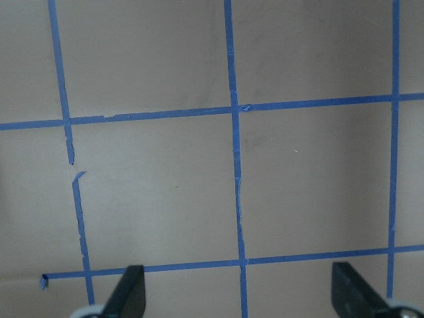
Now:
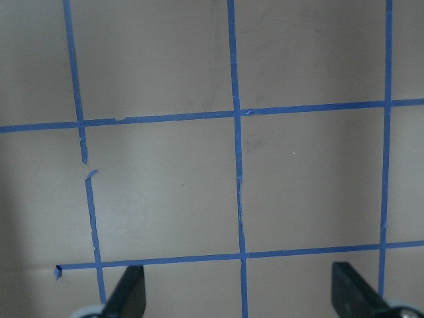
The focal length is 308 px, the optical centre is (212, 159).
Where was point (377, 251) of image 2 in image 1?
[386, 255]
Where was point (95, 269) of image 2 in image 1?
[83, 278]
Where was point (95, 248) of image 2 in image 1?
[83, 256]
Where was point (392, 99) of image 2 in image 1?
[400, 92]
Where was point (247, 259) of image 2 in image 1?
[247, 265]
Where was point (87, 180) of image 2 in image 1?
[74, 182]
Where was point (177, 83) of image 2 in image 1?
[170, 77]
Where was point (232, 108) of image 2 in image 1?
[229, 104]
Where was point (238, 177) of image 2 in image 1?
[237, 177]
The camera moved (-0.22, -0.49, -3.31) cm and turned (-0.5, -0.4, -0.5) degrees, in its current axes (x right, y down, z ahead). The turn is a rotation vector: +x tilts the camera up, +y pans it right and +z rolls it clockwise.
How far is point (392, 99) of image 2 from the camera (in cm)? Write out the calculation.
Match in image 1: (400, 92)
Lens distortion: small
Without the rotation = (400, 92) rotated by (0.5, 0.4, 0.5) degrees = (404, 91)
Parallax in x = 404 − 392 = 12 px
Pixels from centre = 404 − 212 = 192 px
Depth = (focal length × move right − pixels from centre × move ahead) / parallax = (308 × (-0.22) − 192 × (-3.31)) / 12 = (-67.76 − (-635.52)) / 12 = 567.76 / 12 = 47.3 cm
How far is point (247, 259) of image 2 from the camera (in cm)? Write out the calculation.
Match in image 1: (247, 265)
Lens distortion: small
Without the rotation = (247, 265) rotated by (0.5, 0.4, 0.5) degrees = (248, 262)
Parallax in y = 262 − 259 = 3 px, too small to triangulate
Depth ≈ 52.5 cm
